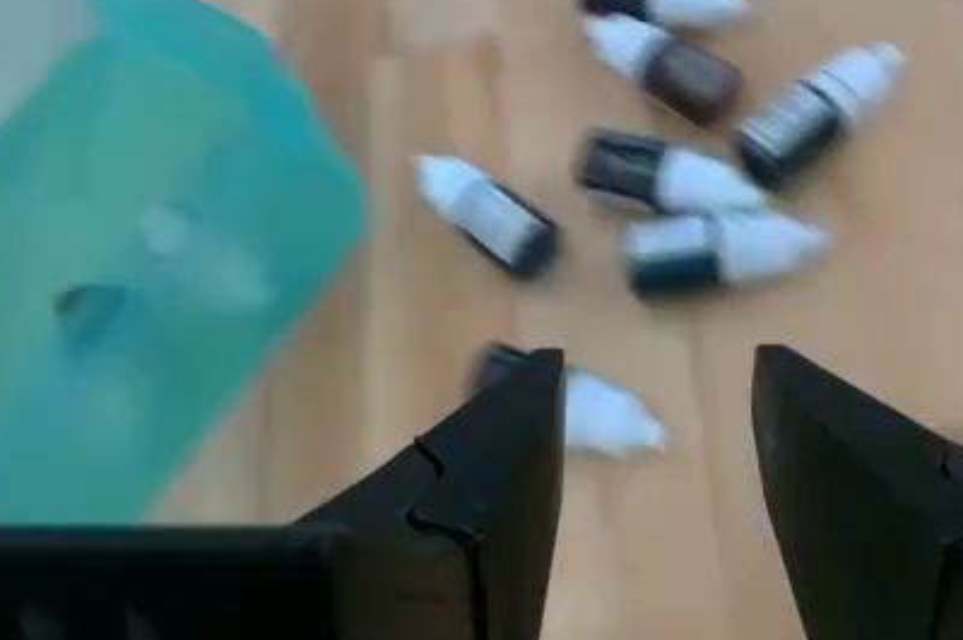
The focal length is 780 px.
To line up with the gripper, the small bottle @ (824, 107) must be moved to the left in this image.
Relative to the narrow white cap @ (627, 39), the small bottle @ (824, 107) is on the right in the image.
